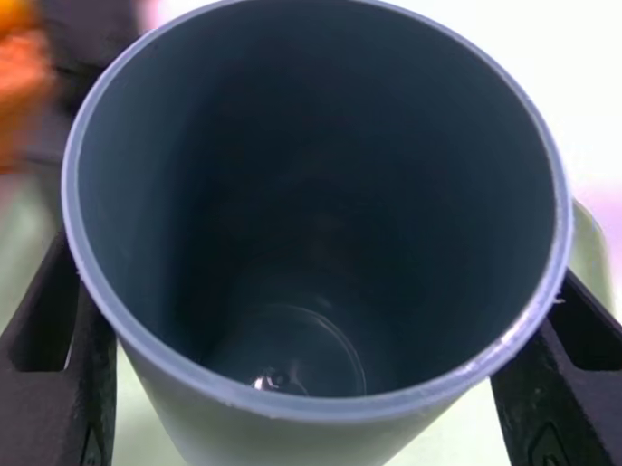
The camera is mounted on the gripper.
<question>how far away is the surface at <377, 262> from the camera in this shot
(1) 3.3 centimeters
(2) 14.3 centimeters
(3) 8.8 centimeters
(4) 5.4 centimeters</question>
<answer>(2)</answer>
<question>Of the two, the surface at <444, 341> and the surface at <511, 300>, which one is farther back?
(1) the surface at <511, 300>
(2) the surface at <444, 341></question>
<answer>(2)</answer>
<question>The surface at <303, 37> or the cup at <312, 183>, which one's closer?
(1) the surface at <303, 37>
(2) the cup at <312, 183></question>
<answer>(1)</answer>
<question>Is the distance from the camera to the surface at <466, 328> smaller than the distance from the camera to the surface at <12, 385>?
(1) No
(2) Yes</question>
<answer>(1)</answer>
<question>The cup at <312, 183> to the surface at <444, 341>, how far?
(1) 2.3 centimeters
(2) 4.5 centimeters</question>
<answer>(2)</answer>
